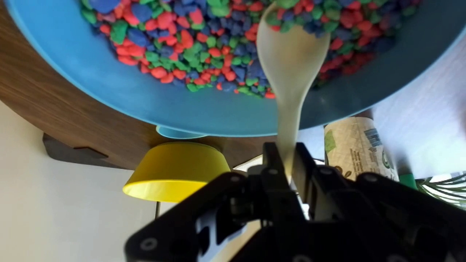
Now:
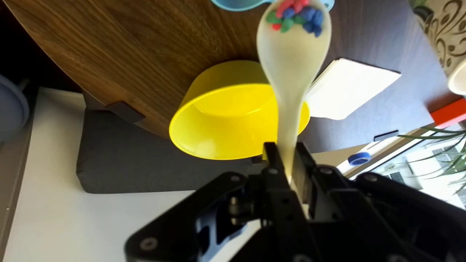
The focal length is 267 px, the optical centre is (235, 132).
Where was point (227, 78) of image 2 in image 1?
[174, 167]
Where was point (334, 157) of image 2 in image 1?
hidden
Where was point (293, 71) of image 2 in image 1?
moved
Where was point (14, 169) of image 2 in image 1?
out of view
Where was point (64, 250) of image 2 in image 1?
[20, 210]
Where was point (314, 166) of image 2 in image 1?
on the gripper
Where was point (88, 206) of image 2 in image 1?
[50, 172]
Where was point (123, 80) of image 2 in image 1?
[90, 138]
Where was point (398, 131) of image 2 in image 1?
hidden
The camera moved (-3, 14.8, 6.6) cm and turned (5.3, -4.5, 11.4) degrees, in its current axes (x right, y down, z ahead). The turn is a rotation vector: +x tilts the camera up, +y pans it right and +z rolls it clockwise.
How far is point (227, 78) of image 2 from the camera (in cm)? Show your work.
Match in image 1: (174, 167)
Lens distortion: small
Corrected for the turn = (174, 167) rotated by (-5.3, 4.5, -11.4) degrees = (205, 201)
Shift in y = 201 - 78 = 123 px
Pixels from centre = 201 - 132 = 69 px
Depth = (focal length * move down - pixels from centre * move ahead) / shift = (267 * 14.8 - 69 * 6.6) / 123 = (3951.6 - 455.4) / 123 = 3496.2 / 123 = 28.4 cm
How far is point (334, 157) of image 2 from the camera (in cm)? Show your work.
Match in image 1: hidden, so can't triangulate
Depth by eye: about 133.1 cm
